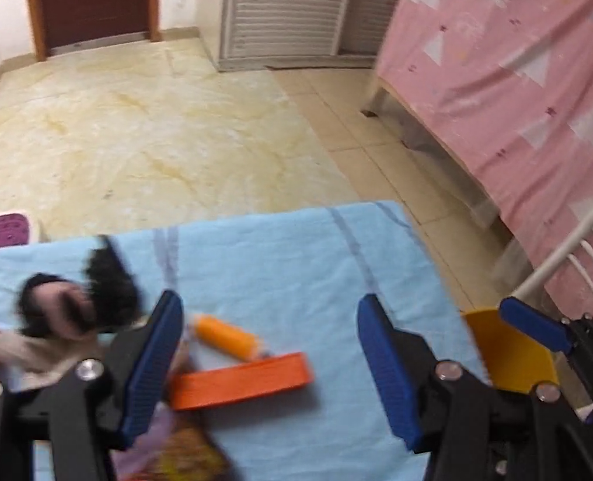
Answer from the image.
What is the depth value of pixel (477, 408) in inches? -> Looks like 3 inches.
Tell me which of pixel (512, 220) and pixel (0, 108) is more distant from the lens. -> pixel (0, 108)
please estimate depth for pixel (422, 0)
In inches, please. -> It's about 51 inches away.
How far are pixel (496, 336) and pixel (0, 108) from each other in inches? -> 93 inches or so.
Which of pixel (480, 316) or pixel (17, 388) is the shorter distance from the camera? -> Pixel (17, 388), I think.
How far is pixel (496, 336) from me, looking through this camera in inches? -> Somewhere near 19 inches.
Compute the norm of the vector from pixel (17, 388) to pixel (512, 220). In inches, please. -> approx 57 inches
